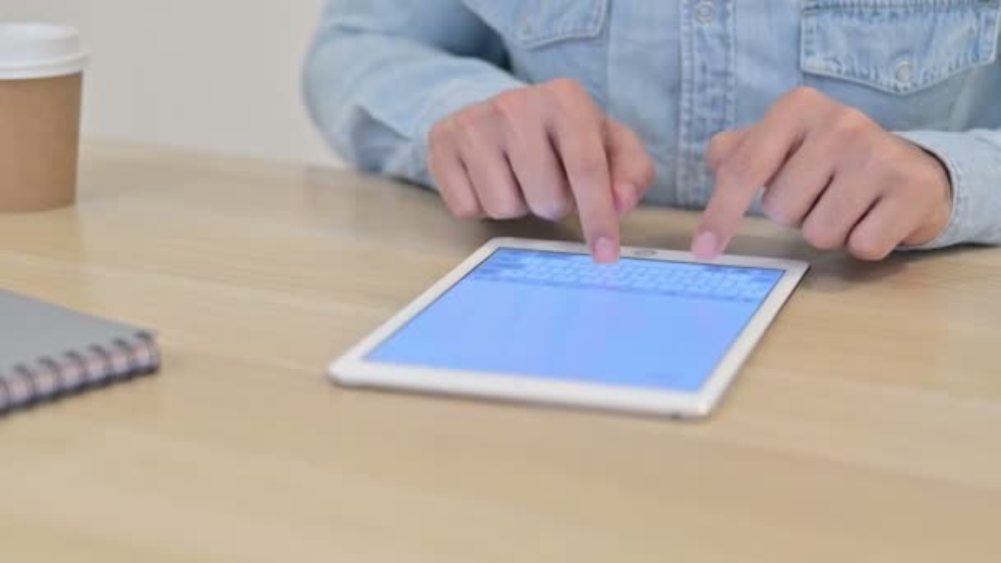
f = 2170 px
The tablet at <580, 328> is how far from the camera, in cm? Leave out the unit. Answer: 101.3
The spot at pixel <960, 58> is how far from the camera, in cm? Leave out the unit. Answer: 129.8
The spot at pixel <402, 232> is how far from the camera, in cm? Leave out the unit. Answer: 121.4
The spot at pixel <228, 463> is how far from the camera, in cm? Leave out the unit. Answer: 89.7
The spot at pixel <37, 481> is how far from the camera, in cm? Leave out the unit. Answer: 88.3
